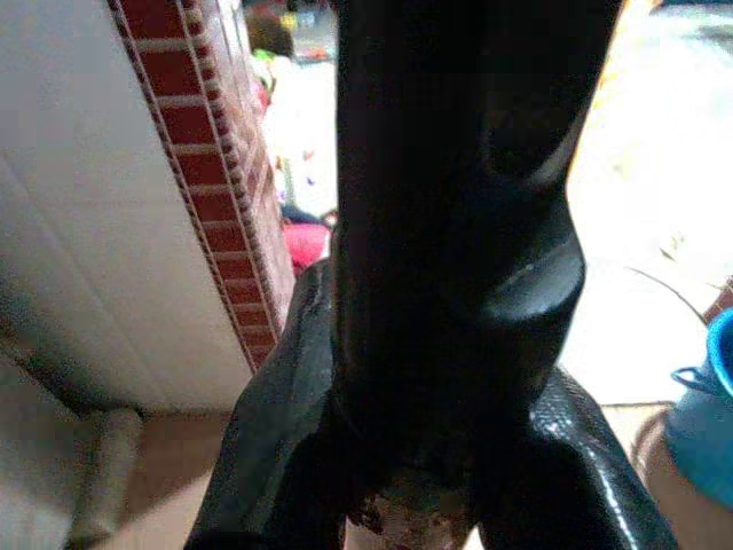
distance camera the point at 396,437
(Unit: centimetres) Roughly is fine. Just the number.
6
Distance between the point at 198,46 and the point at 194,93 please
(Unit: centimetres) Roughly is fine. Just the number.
4
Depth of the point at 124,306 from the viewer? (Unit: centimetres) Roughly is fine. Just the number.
68
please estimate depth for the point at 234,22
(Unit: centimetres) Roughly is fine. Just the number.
50
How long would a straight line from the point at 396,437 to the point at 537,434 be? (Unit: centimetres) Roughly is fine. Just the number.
2
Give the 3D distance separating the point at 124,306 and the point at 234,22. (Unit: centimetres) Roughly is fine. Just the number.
42
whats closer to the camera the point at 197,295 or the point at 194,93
point at 194,93
